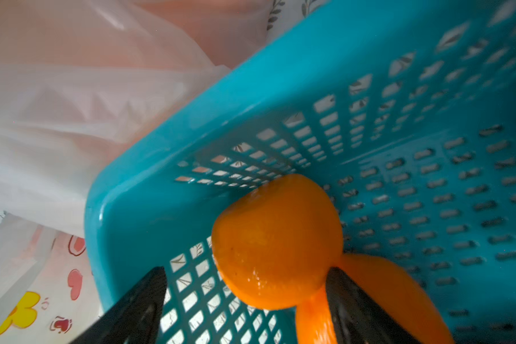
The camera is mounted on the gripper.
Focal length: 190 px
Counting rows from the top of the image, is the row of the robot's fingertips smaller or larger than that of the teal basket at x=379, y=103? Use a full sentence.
The row number is larger for the robot's fingertips.

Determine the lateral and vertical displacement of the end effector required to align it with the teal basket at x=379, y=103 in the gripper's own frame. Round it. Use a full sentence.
The sideways and vertical offset from the gripper's axis to the teal basket at x=379, y=103 is 0.05 metres right and 0.08 metres up.

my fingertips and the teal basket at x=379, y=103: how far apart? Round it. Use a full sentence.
The gap between the jaw tips and the teal basket at x=379, y=103 is about 0.09 metres.

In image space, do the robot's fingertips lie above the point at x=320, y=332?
Yes.

